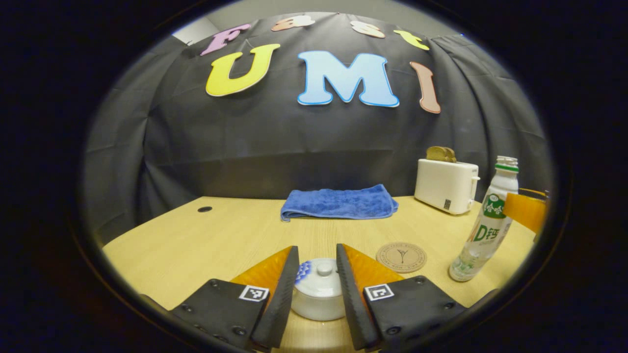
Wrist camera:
- The spot at (385,241) vs the spot at (306,121): is the first one nearer the camera?
a) No
b) Yes
- b
- Tell me how far into the scene the spot at (276,246) sits, measured from the camera.
a) 28.1 cm
b) 19.0 cm
- a
- Depth estimate for the spot at (417,150), please.
a) 50.7 cm
b) 12.5 cm
c) 25.2 cm
- a
- Estimate the real-world distance between the spot at (385,241) and the spot at (278,185).
a) 61.3 cm
b) 89.6 cm
c) 41.9 cm
d) 28.7 cm
- c
